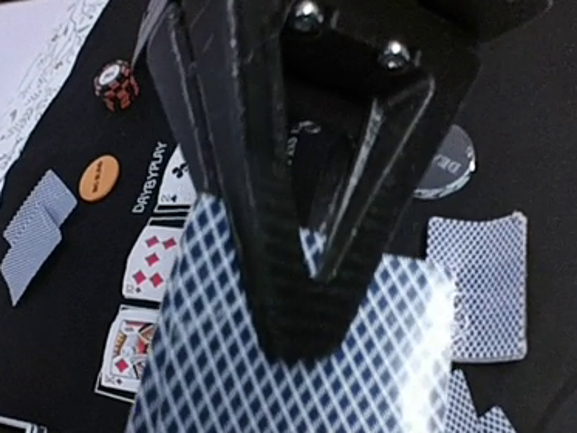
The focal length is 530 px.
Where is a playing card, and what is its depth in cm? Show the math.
Position in the image: (153, 255)
Opposite edges: (139, 298), (163, 226)
Size in the image = sqrt((163 - 139)^2 + (298 - 226)^2) = 76 px
True size ≈ 6.0 cm
Depth = focal length * true size / size in the image = 530 * 6.0 / 76 = 41.8 cm
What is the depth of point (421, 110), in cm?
10.4
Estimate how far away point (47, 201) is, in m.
0.471
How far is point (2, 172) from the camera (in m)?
0.574
